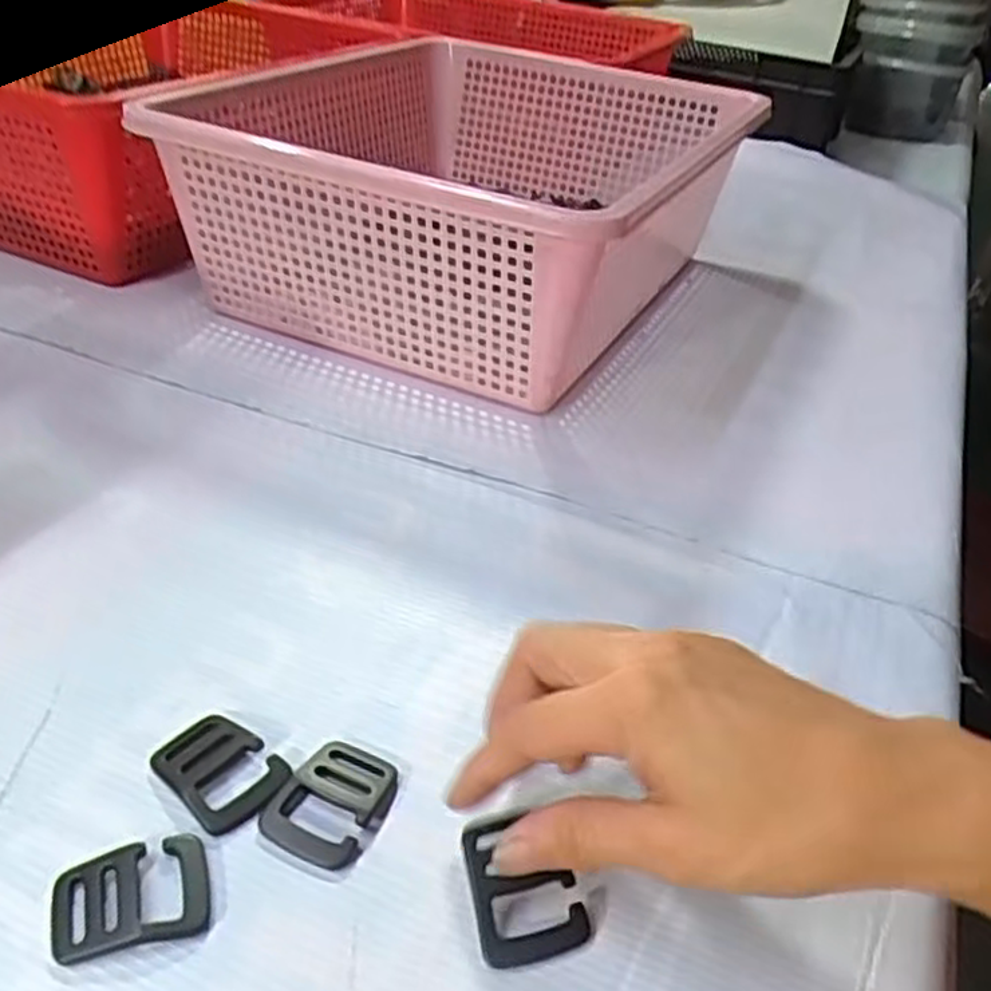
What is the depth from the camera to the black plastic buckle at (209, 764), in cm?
30.2
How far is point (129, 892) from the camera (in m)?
0.26
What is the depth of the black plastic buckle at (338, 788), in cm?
29.6
